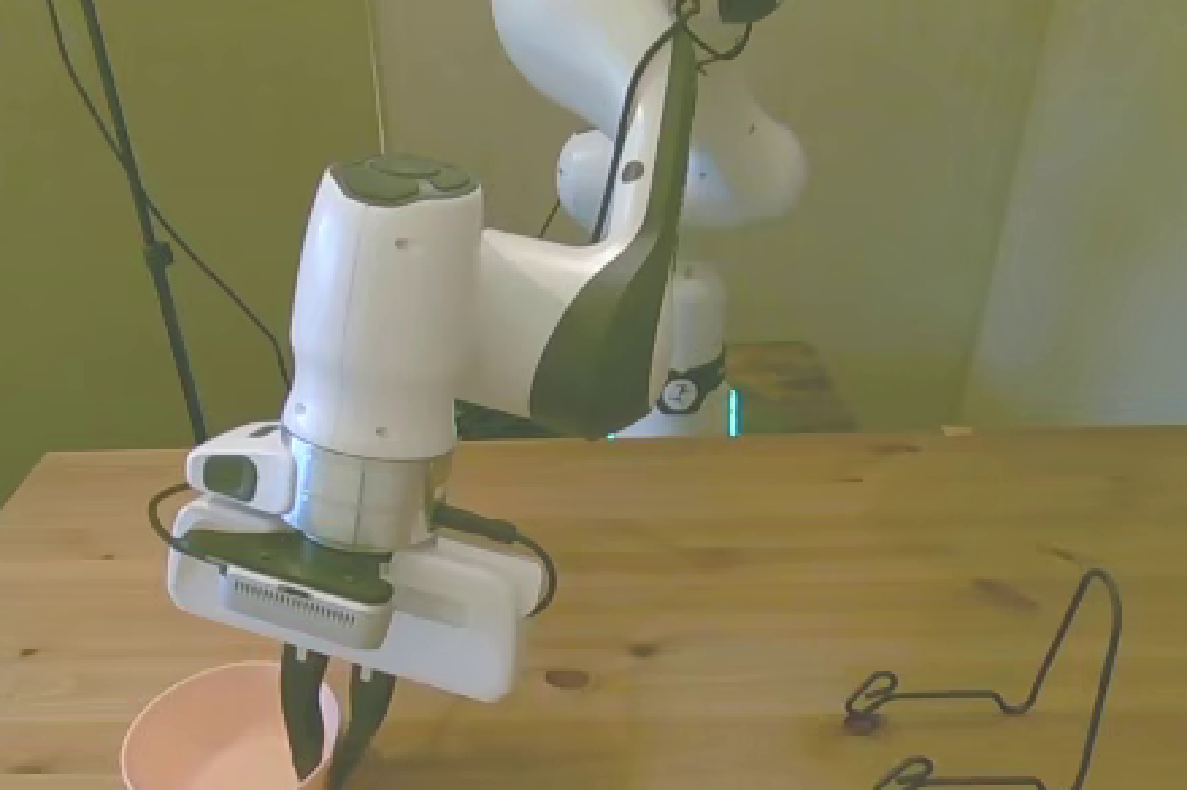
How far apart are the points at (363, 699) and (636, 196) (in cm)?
31.0
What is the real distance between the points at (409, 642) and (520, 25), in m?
0.37
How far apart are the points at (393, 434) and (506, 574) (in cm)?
9.1
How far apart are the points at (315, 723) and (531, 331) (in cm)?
25.4
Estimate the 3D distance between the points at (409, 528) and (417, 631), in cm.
5.8
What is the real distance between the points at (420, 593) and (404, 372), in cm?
12.0
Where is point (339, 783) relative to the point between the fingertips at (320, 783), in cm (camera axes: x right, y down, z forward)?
1.4, -0.4, -1.8
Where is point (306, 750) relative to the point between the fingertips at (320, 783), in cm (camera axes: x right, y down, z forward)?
-0.6, -2.1, -1.1
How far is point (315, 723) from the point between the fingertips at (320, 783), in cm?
3.8
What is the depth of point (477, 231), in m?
0.49
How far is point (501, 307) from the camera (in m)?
0.55
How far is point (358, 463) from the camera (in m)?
0.50
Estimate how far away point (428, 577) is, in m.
0.54
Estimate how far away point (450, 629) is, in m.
0.55
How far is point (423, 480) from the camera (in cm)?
52.0
